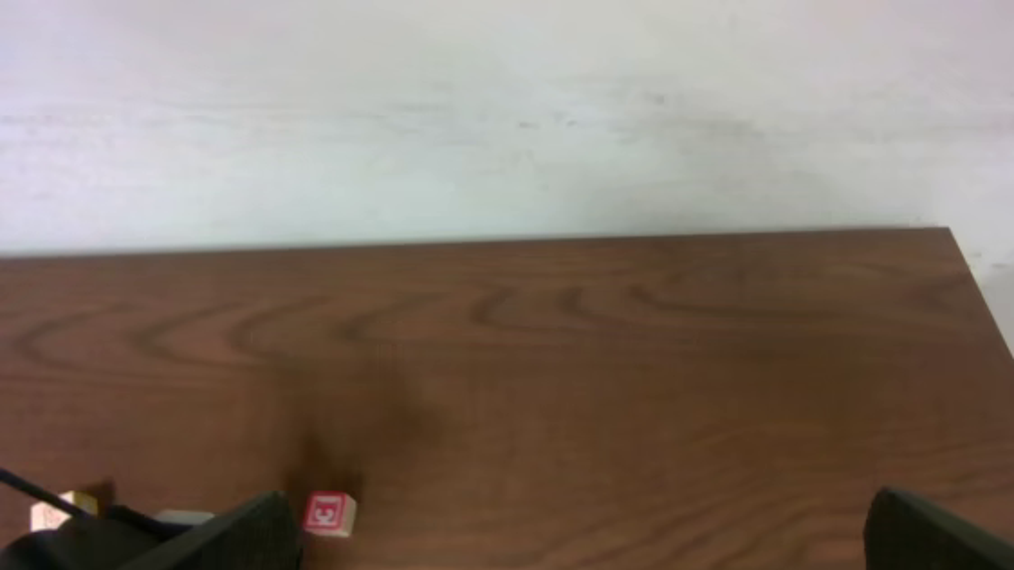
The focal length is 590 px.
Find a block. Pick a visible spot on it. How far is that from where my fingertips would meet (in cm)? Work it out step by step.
Where the fingertips would meet: at (570, 536), depth ≈ 9.5 cm
Block: at (331, 511), depth ≈ 47.5 cm
Ahead = object depth − fingertip depth = 47.5 − 9.5 = 38.0 cm
Right of the fingertips ≈ -19.6 cm
Down from the fingertips ≈ 12.0 cm
Distance = √(ahead² + right² + down²) = √(38.0² + (-19.6)² + 12.0²) = 44.4 cm
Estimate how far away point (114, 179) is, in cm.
58.3
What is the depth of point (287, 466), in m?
0.522
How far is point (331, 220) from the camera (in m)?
0.642
